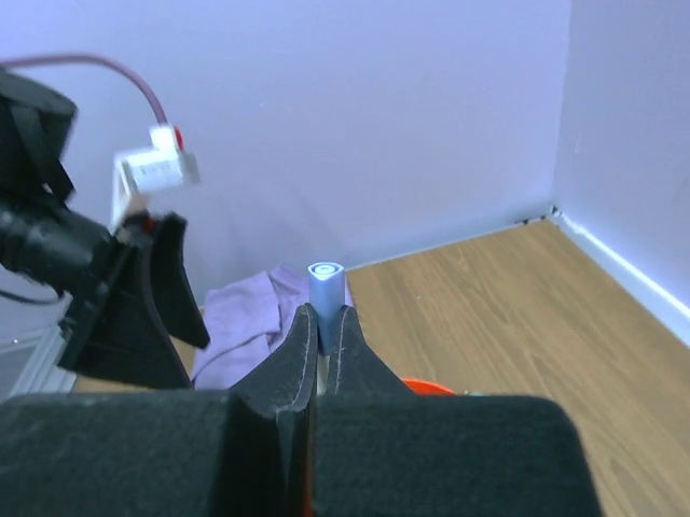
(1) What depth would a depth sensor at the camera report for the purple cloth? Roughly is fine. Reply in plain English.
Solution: Close to 544 millimeters.
